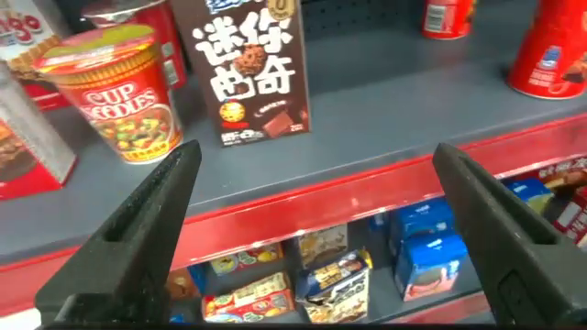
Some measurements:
Input: What's the minimum gripper opening that fits around the cup noodle in mm?
Output: 82 mm
Input: Now find how far the brown cookie box is from the cup noodle. Answer in mm.
Output: 103 mm
